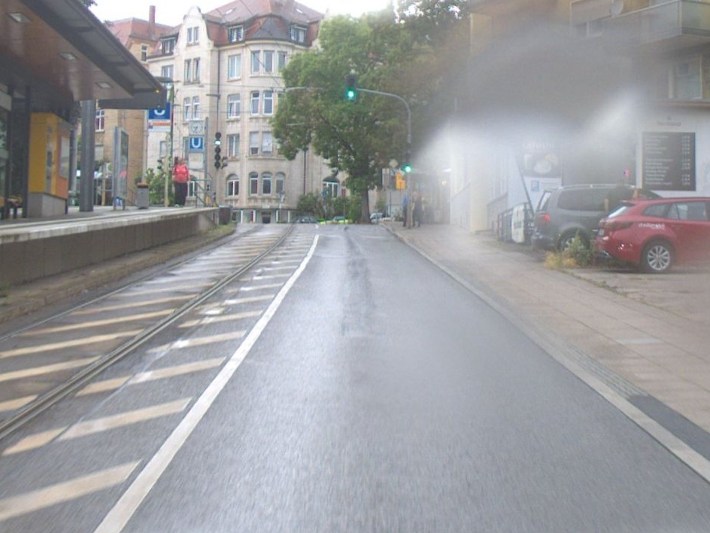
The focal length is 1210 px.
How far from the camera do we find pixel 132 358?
10795 millimetres

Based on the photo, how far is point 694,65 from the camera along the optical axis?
38.1 meters

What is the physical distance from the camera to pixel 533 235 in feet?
108

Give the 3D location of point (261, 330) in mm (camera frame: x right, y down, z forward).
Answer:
(-1006, 649, 13217)

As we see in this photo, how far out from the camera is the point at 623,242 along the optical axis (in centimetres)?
2342

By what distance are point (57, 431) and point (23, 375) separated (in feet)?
8.36

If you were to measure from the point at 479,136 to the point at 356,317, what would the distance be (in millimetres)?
33238

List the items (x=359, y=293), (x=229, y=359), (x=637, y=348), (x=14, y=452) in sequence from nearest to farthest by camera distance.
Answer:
(x=14, y=452), (x=229, y=359), (x=637, y=348), (x=359, y=293)

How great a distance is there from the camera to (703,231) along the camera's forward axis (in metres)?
23.3

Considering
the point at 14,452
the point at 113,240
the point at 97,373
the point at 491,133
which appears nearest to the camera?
the point at 14,452

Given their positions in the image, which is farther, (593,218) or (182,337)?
(593,218)

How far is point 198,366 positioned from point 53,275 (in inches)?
358

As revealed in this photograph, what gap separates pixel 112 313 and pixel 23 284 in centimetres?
317

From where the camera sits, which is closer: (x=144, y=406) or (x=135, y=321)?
(x=144, y=406)

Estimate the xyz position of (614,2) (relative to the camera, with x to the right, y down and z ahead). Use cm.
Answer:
(888, -857, 4066)

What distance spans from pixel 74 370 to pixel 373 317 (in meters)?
5.34

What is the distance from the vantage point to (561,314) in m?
15.5

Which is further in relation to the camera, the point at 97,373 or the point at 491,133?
the point at 491,133

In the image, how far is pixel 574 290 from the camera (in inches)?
759

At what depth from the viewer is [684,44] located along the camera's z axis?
3810 centimetres

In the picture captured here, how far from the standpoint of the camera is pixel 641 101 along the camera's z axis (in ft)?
107

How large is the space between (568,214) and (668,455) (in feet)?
66.5

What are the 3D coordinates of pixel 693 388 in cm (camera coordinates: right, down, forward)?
(266, 91, 950)
